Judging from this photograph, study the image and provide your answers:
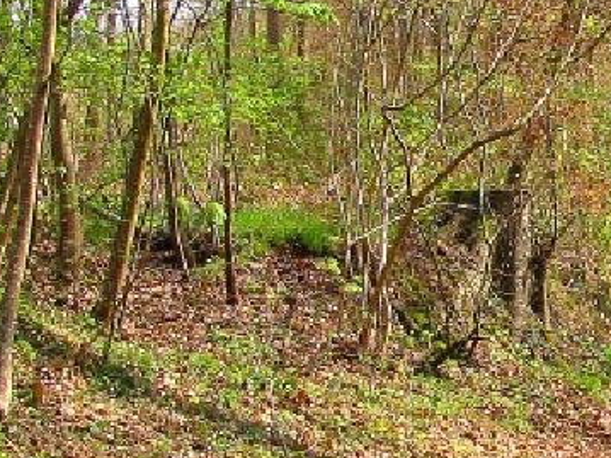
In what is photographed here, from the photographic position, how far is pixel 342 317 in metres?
16.3

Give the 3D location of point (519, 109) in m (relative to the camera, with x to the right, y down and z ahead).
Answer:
(2.06, -1.14, 16.77)

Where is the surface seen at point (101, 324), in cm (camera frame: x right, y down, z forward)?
(-152, 73, 1407)

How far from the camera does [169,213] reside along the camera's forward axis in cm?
1713

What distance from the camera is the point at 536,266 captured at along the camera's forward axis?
1839cm

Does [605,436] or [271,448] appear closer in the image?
[271,448]

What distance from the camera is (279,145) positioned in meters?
18.5

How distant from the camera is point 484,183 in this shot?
17.0 meters

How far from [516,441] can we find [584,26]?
4373mm

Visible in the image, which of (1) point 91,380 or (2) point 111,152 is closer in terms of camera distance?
(1) point 91,380

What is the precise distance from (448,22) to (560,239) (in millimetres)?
5542

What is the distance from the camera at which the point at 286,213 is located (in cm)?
1960

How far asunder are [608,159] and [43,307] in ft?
29.3

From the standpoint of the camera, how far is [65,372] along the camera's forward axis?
13011mm

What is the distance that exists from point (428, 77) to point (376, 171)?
1.25 metres

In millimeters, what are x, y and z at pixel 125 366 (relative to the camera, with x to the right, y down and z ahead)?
(-1302, 1036, 13676)

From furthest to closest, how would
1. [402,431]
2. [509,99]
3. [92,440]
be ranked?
[509,99], [402,431], [92,440]

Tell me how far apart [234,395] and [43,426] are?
8.23 feet

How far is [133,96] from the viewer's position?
13872 mm

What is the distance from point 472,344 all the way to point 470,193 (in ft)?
7.58

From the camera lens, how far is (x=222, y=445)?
40.1ft

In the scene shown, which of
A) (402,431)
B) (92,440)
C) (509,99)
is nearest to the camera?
(92,440)
